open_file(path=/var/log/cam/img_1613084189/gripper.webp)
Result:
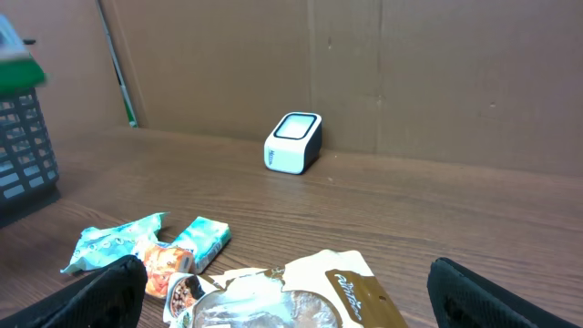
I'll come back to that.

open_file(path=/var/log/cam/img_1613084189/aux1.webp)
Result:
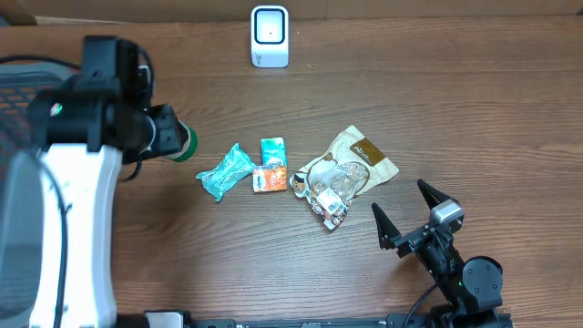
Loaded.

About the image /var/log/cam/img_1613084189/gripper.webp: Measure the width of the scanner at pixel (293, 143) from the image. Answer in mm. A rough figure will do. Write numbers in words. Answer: One hundred twenty millimetres
